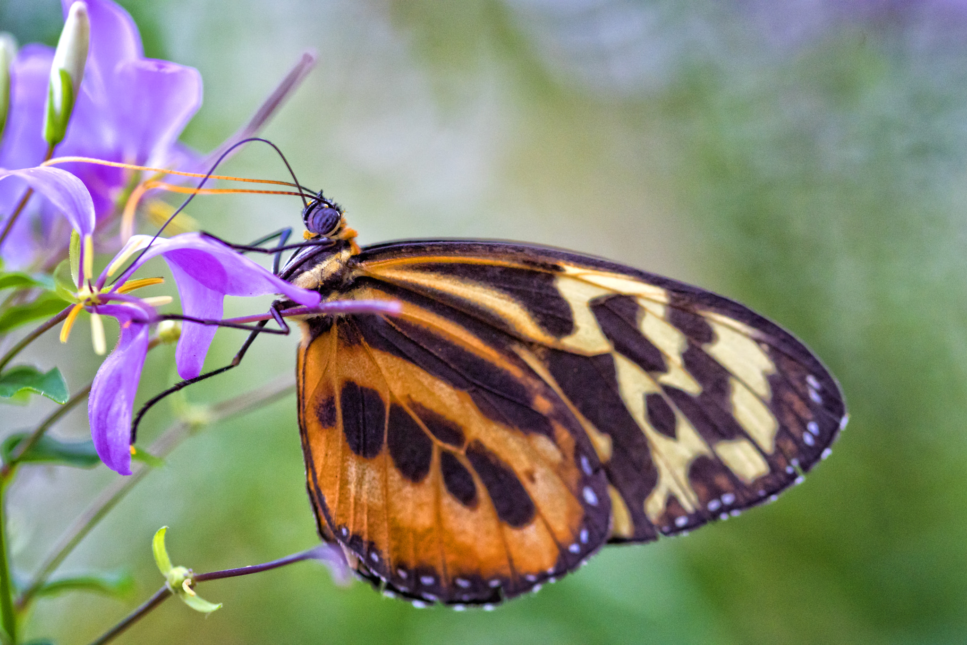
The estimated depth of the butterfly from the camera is 8 cm.
